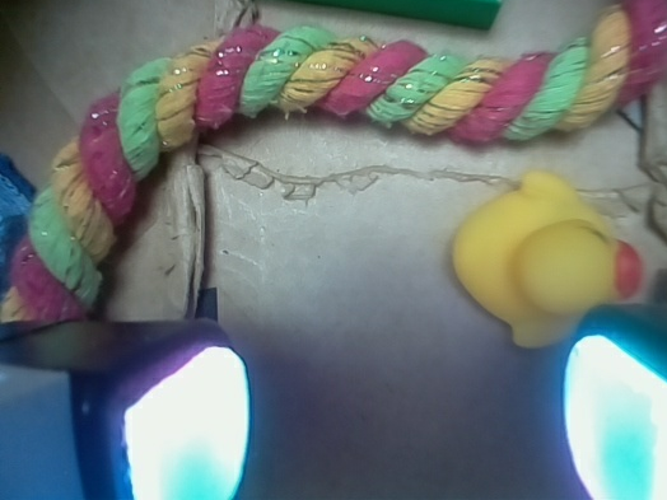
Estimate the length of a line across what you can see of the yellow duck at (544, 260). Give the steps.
True span: about 3.0 cm
Endpoints: (490, 312), (596, 212)
Span in pixels = sqrt((596 - 490)^2 + (312 - 212)^2) = 146 px
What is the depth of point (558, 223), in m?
0.08
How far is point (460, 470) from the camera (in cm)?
9.4
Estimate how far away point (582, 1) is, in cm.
9.9
